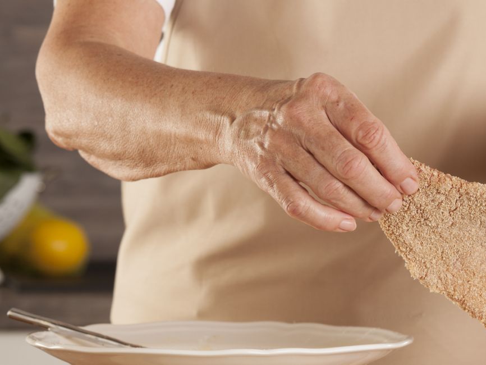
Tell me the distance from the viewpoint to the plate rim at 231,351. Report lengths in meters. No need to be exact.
0.94
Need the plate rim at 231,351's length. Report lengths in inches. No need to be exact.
11
